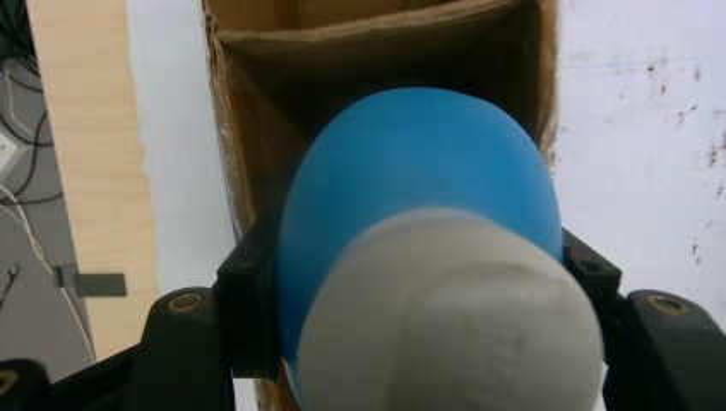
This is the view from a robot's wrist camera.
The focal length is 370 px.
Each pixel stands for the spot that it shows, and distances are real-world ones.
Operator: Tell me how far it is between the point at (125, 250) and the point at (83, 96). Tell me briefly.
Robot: I'd say 0.128m.
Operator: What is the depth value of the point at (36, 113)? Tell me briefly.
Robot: It's roughly 0.944m from the lens.
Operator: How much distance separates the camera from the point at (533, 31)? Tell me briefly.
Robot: 0.109m or so.
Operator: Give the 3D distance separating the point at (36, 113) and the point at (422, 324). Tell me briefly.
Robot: Somewhere around 1.253m.
